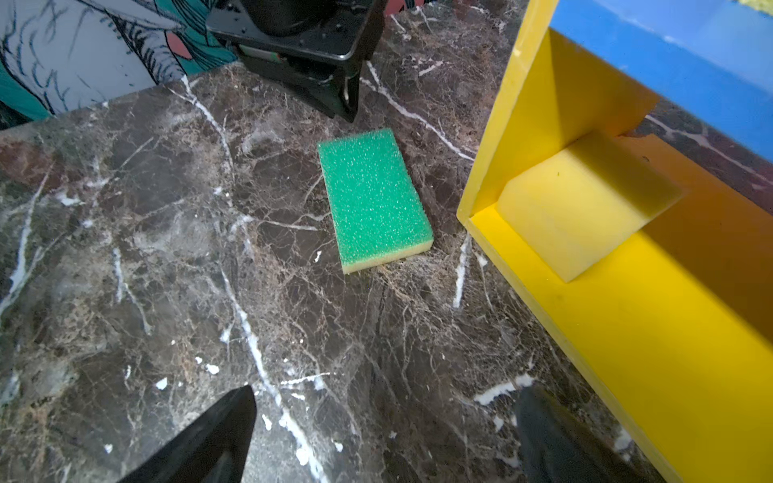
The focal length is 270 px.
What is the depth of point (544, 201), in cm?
18.0
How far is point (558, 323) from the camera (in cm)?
17.3
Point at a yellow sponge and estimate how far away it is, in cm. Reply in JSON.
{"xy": [578, 202], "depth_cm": 17.8}
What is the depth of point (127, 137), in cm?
27.5
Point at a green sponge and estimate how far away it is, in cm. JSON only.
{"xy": [379, 218], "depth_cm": 20.5}
